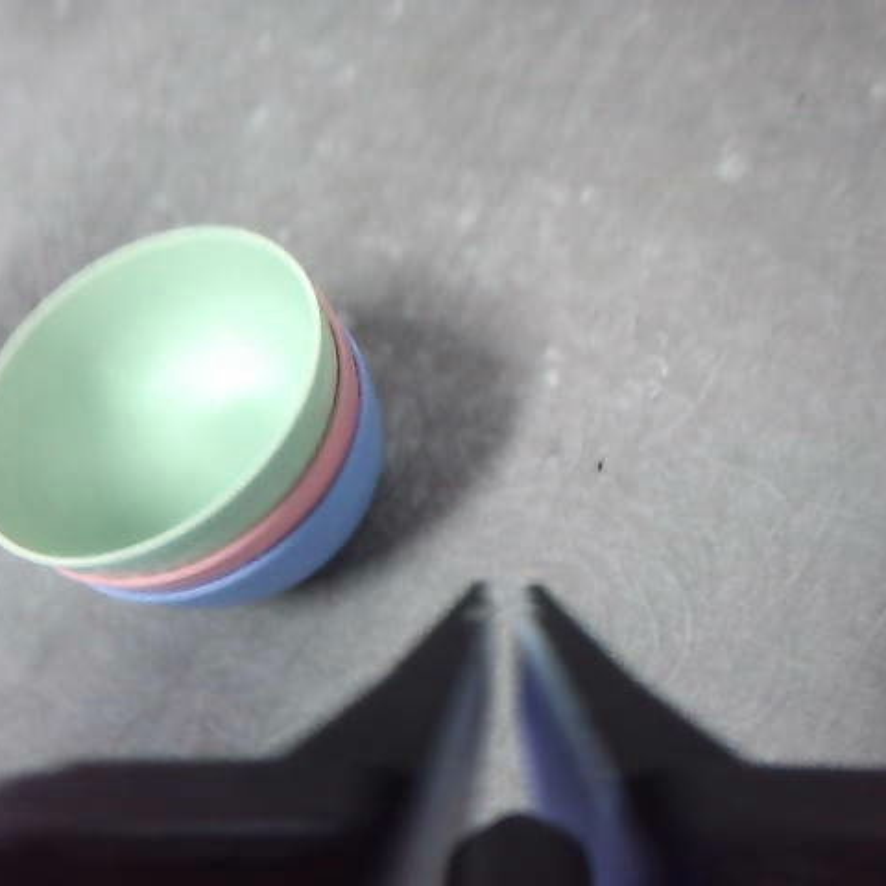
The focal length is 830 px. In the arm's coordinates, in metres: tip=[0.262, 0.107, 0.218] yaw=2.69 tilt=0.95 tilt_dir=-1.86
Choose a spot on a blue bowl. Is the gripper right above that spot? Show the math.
Blue bowl: pixel (303, 552)
Where the gripper would land: (622, 806)
Offset right in the image: about -0.116 m
Offset up in the image: about 0.088 m
Image right, in the arm's axes = (cos(yaw), sin(yaw)) = (cos(2.69), sin(2.69)) = (-0.900, 0.436)
Image up, in the arm's axes = (-sin(yaw), cos(yaw)) = (-0.436, -0.900)
Move = offset right * image right + offset up * image up = -0.116 * (-0.900, 0.436) + 0.088 * (-0.436, -0.900) = (0.066, -0.130) m
Goal = tip + move = (0.262, 0.107) + (0.066, -0.130) = (0.328, -0.023) m
Length of the move = sqrt(0.066^2 + (-0.130)^2) = 0.146 m
Lined up (within 0.02 m)? 0.146 >= 0.02, so no
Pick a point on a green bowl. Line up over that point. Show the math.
Green bowl: pixel (152, 410)
Where the gripper would land: (622, 806)
Offset right in the image: about -0.210 m
Offset up in the image: about 0.175 m
Image right, in the arm's axes = (cos(yaw), sin(yaw)) = (cos(2.69), sin(2.69)) = (-0.900, 0.436)
Image up, in the arm's axes = (-sin(yaw), cos(yaw)) = (-0.436, -0.900)
Move = offset right * image right + offset up * image up = -0.210 * (-0.900, 0.436) + 0.175 * (-0.436, -0.900) = (0.113, -0.249) m
Goal = tip + move = (0.262, 0.107) + (0.113, -0.249) = (0.375, -0.142) m
Length of the move = sqrt(0.113^2 + (-0.249)^2) = 0.273 m
Lined up already (within 0.02 m)? 0.273 >= 0.02, so no
